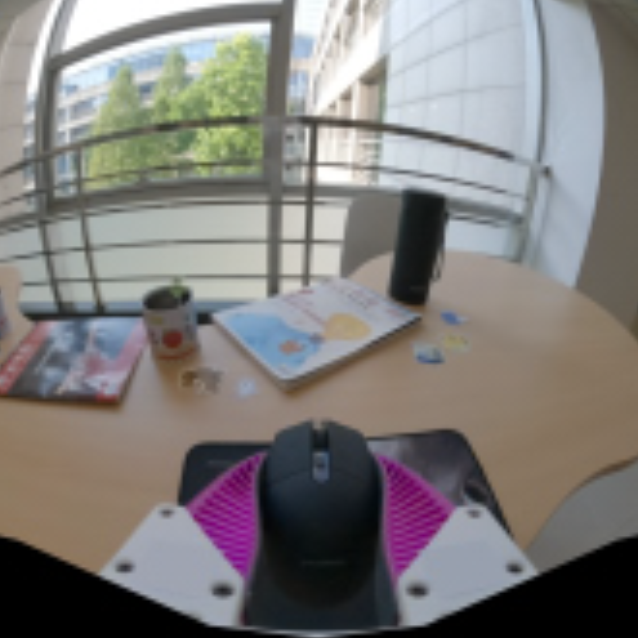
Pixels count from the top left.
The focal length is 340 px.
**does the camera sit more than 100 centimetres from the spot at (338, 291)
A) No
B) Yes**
A) No

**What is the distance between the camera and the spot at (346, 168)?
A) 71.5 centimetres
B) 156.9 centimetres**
B) 156.9 centimetres

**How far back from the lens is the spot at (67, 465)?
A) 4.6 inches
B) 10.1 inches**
B) 10.1 inches

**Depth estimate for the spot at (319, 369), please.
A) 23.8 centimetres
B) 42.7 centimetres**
B) 42.7 centimetres

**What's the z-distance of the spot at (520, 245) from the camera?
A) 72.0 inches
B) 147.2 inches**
A) 72.0 inches

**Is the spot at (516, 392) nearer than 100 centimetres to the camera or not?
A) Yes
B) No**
A) Yes

